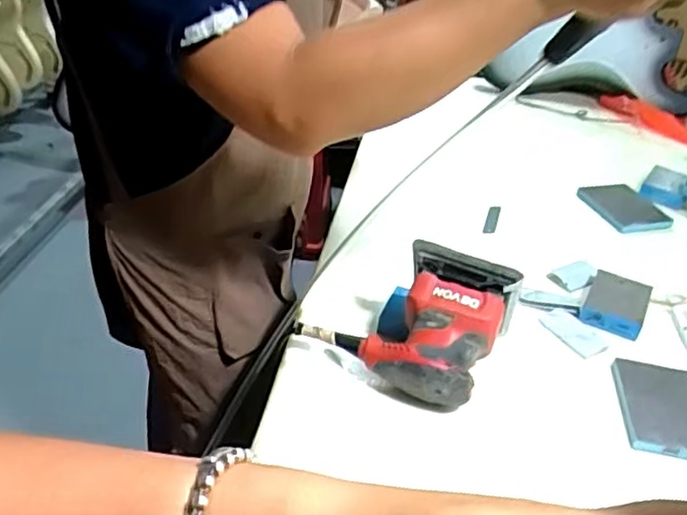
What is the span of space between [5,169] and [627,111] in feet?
7.295

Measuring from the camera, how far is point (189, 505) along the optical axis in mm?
207

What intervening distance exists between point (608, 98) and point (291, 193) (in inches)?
32.88

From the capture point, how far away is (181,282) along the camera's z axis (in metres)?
0.767

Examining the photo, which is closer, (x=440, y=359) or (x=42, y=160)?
(x=440, y=359)

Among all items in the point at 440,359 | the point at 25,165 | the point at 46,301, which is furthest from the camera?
the point at 25,165

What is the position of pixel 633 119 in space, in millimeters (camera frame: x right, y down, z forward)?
(574, -273, 1297)

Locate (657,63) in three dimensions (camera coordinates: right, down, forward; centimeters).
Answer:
(62.3, -38.4, 130.3)

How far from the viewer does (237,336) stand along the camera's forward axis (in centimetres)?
82.4

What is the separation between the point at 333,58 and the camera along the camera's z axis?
18.17 inches

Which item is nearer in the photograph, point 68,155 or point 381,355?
point 381,355

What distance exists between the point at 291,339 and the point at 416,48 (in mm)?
353

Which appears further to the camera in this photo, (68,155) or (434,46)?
(68,155)

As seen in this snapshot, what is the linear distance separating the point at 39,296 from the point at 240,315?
1431 millimetres

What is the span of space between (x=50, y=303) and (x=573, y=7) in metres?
1.904

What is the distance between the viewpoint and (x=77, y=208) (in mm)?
2080

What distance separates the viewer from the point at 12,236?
1.916 m

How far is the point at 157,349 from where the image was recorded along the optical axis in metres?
0.831

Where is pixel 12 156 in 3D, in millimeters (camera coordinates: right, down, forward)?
(-1319, -401, 2613)

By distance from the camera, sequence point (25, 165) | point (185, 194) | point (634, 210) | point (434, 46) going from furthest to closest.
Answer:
point (25, 165) → point (634, 210) → point (185, 194) → point (434, 46)

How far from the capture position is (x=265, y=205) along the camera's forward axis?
2.574 ft

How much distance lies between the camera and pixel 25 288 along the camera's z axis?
1.985 m

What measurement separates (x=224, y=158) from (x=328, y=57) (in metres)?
0.271
